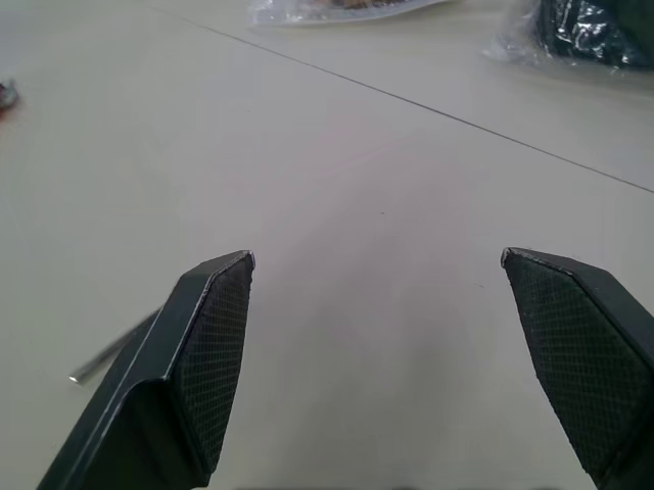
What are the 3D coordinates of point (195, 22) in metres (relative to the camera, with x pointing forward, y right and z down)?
(0.385, -0.122, -0.212)

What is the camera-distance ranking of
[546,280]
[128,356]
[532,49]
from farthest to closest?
1. [532,49]
2. [546,280]
3. [128,356]

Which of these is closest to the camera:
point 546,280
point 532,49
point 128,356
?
point 128,356

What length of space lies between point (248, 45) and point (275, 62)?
41 millimetres

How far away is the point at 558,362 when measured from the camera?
77 mm

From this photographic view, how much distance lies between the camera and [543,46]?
1.018ft

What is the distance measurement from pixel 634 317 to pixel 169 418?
0.242 ft

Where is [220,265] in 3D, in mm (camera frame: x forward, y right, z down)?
(83, -21, 5)

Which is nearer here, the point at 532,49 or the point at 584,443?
the point at 584,443

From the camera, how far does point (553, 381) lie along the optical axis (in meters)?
0.078

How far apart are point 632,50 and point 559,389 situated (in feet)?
1.111

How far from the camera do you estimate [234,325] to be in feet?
0.273

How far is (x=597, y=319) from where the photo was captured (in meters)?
0.066

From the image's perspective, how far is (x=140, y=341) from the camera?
2.45 inches

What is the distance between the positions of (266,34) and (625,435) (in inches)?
15.41

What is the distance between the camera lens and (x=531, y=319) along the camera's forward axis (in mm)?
87

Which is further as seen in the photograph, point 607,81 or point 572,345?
point 607,81

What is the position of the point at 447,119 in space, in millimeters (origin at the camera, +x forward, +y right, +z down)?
(288, 89, -89)

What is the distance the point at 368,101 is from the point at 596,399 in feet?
0.886

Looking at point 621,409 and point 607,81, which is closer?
point 621,409

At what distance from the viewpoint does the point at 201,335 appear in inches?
2.62

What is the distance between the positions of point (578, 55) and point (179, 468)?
378mm

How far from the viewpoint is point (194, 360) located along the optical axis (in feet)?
0.209
